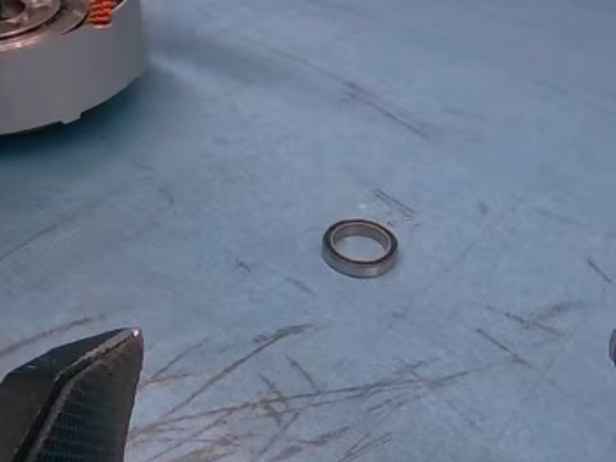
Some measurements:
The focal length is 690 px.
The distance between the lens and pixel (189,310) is 17 centimeters.
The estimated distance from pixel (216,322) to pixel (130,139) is 9 centimeters.
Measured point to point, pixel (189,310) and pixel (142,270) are 2 centimeters apart.
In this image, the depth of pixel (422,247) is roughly 20 centimeters.
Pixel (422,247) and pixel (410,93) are 9 centimeters apart.
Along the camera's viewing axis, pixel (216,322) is 17 centimeters out.
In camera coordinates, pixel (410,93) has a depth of 26 centimeters.
